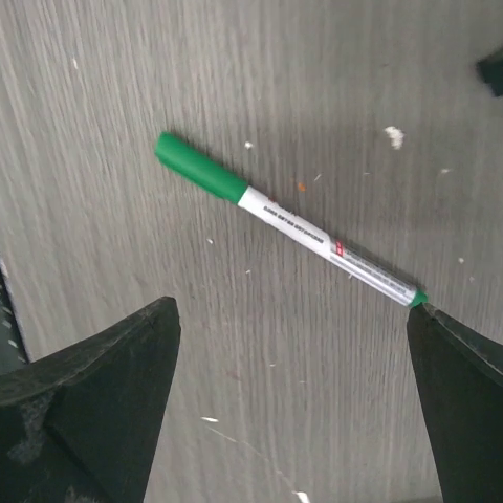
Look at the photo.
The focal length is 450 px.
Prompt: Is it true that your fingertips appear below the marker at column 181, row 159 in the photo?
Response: yes

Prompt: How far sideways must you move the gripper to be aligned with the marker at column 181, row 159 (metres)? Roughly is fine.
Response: left 0.05 metres

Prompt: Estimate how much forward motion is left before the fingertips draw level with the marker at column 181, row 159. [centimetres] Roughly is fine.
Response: ~8 centimetres

